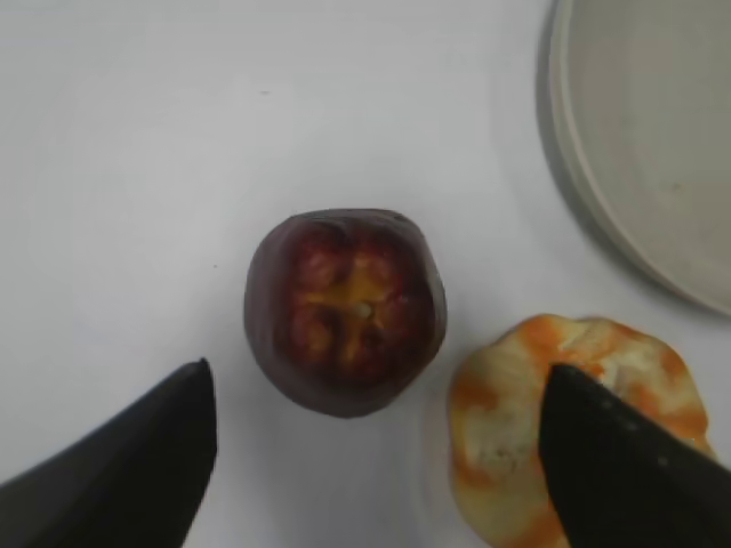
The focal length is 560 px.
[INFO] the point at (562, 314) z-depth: 10.5 in
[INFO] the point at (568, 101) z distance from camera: 9.4 in
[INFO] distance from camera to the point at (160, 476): 3.6 in
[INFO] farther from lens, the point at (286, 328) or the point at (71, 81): the point at (71, 81)
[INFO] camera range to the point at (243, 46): 9.8 in
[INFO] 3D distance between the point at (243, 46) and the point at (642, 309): 8.8 in
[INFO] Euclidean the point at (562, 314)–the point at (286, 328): 6.1 in
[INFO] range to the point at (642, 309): 10.8 in
